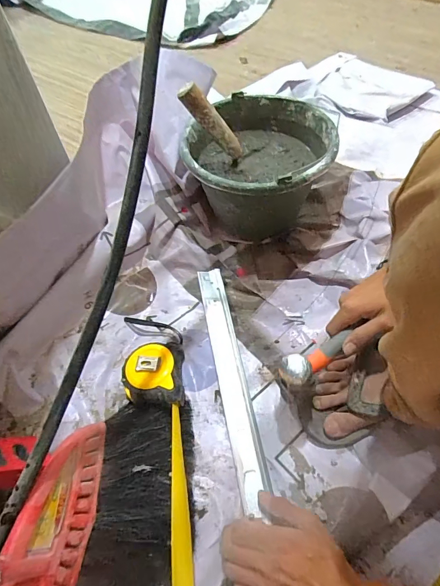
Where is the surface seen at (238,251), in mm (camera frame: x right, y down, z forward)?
(34, -75, 664)

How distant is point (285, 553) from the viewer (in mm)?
373

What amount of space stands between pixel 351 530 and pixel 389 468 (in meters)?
0.09

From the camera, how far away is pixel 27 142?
50.7 centimetres

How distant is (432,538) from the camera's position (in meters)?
0.43

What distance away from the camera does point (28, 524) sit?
35.6cm

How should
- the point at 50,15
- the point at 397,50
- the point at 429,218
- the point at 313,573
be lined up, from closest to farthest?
the point at 429,218
the point at 313,573
the point at 397,50
the point at 50,15

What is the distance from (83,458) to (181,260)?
0.34 m

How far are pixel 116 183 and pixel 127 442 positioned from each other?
473 millimetres

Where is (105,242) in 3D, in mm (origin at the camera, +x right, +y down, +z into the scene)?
(-195, -86, 628)

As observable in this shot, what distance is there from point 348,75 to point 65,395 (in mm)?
1040

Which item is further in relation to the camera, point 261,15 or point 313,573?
point 261,15

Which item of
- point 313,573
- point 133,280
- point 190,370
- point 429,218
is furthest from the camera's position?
point 133,280

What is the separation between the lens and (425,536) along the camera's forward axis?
435 millimetres

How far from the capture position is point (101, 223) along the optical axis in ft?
2.09

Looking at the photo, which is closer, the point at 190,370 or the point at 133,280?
the point at 190,370

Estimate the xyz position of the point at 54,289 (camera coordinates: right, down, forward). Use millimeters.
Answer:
(-253, -5, 566)

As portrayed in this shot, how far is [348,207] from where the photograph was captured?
672 millimetres

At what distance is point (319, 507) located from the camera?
1.482 ft

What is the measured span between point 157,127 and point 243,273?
0.948ft

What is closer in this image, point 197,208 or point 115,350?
point 115,350

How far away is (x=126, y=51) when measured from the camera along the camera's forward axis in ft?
3.72

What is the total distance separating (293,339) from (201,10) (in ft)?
3.88
